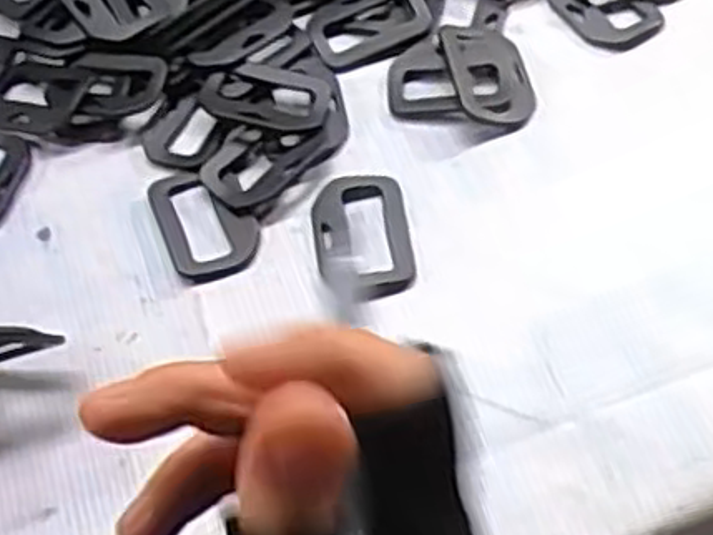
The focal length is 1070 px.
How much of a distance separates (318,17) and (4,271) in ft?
0.664

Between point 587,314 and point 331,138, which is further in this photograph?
point 331,138

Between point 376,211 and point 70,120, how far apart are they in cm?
15.6

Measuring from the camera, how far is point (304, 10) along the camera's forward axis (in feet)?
1.798

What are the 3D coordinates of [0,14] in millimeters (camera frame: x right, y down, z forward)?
(-188, -134, 559)

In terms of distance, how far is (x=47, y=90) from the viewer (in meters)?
0.528

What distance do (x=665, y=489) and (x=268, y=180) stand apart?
21.7cm

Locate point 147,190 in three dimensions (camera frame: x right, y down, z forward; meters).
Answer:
(-0.098, -0.036, 0.498)

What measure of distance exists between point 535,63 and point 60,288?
0.255 metres

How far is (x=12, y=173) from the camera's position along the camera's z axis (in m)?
0.513

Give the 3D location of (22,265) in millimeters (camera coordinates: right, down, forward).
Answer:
(-153, -1, 485)

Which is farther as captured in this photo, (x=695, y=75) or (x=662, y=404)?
(x=695, y=75)

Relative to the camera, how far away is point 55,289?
48.0 centimetres

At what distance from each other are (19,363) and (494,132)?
0.240 metres

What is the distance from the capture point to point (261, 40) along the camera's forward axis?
523 mm

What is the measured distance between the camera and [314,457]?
0.654ft

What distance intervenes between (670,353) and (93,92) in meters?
0.297

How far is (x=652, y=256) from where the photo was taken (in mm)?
474

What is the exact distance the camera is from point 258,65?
0.518 meters

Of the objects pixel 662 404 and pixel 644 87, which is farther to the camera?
pixel 644 87

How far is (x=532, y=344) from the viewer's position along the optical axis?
17.51 inches
